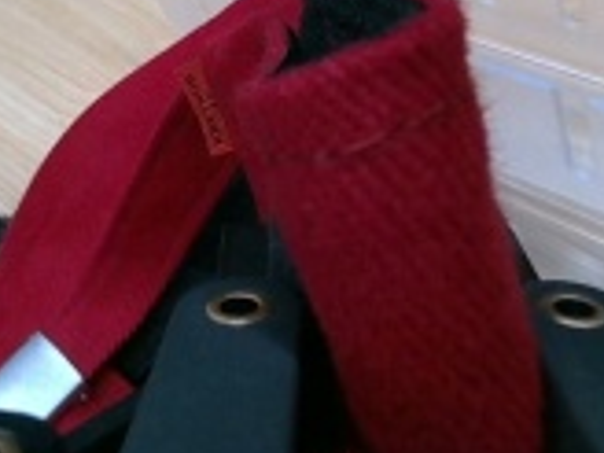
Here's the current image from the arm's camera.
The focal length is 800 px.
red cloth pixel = x=381, y=211
